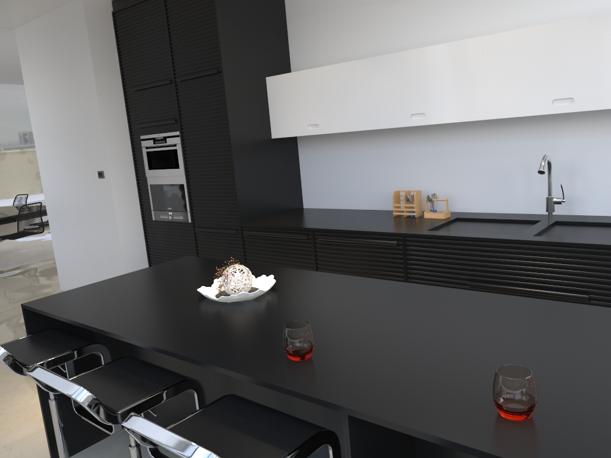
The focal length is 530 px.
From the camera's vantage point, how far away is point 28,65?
560cm

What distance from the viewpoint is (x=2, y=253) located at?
8945 mm

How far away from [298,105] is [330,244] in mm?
1265

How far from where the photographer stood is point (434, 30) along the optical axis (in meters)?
3.83

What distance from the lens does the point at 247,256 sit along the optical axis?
4.38 m

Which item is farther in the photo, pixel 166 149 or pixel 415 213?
pixel 166 149

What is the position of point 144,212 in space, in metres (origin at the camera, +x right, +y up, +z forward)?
(-1.58, 0.16, 5.20)

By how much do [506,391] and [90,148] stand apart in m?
4.79

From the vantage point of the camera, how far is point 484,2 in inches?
141

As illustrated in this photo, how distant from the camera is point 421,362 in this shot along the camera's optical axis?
153 centimetres

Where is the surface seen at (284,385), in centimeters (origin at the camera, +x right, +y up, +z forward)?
(-6, -43, 147)

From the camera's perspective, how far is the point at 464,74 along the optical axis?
11.2ft

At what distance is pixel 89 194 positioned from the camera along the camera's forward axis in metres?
5.29

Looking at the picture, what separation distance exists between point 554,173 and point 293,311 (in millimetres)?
2326

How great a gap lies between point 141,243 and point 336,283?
337 centimetres

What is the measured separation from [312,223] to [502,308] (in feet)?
7.48

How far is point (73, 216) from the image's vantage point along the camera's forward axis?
561 cm

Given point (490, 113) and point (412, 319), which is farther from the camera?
point (490, 113)

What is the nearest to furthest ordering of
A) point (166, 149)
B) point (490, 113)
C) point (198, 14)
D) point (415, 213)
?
1. point (490, 113)
2. point (415, 213)
3. point (198, 14)
4. point (166, 149)

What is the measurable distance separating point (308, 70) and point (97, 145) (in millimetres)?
2197

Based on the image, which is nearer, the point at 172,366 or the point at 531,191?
the point at 172,366

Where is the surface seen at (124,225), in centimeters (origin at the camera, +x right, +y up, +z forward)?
(-175, 3, 511)

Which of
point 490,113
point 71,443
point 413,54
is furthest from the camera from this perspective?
point 413,54
